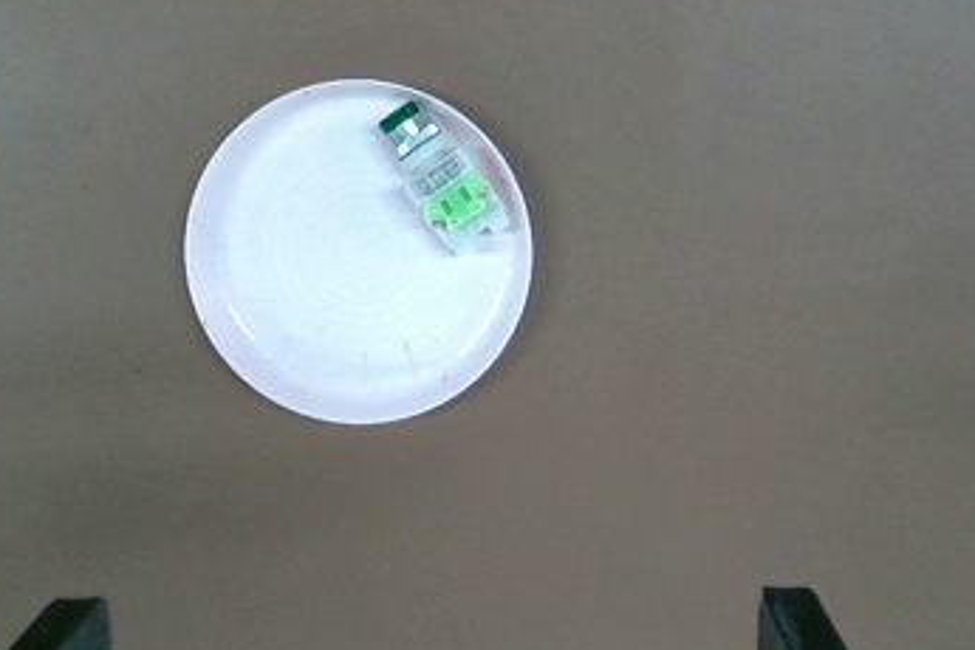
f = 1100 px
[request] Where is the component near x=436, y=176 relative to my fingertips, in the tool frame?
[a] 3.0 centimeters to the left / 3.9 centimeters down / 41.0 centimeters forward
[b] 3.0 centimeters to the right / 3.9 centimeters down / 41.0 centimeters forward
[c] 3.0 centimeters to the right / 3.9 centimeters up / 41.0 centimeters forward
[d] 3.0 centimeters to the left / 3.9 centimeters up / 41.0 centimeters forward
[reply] d
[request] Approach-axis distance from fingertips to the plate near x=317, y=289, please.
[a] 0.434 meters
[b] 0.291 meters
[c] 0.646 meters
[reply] a
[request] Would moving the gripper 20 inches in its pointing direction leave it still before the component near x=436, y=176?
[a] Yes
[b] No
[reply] b
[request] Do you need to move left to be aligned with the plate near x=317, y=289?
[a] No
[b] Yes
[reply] b
